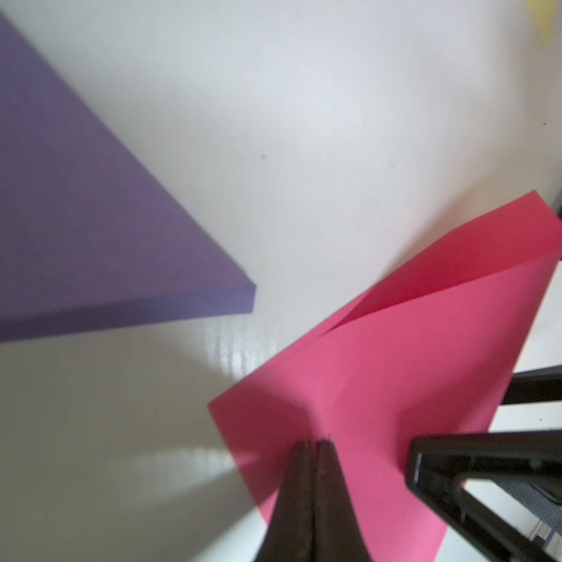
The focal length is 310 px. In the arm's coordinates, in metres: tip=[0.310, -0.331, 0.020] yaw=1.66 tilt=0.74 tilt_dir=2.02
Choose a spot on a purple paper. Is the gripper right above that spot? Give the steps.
Purple paper: pixel (29, 237)
Going straight down, the gripper lands at: (301, 446)
Gap right in the picture ≈ -0.055 m
Gap up in the picture ≈ 0.066 m
Picture right, in the arm's axes = (cos(yaw), sin(yaw)) = (cos(1.66), sin(1.66)) = (-0.089, 0.996)
Picture up, in the arm's axes = (-sin(yaw), cos(yaw)) = (-0.996, -0.089)
Move = gap right × picture right + gap up × picture up = -0.055 × (-0.089, 0.996) + 0.066 × (-0.996, -0.089) = (-0.061, -0.061) m
Goal = tip + move = (0.310, -0.331) + (-0.061, -0.061) = (0.249, -0.392) m
Length of the move = √((-0.061)² + (-0.061)²) = 0.086 m
Lined up (within 0.02 m)? 0.086 ≥ 0.02, so no
